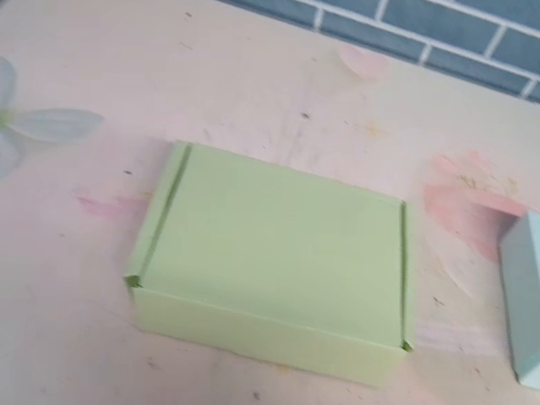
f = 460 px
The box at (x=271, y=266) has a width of 15.8 cm.
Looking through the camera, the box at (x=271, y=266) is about 26.1 cm away.
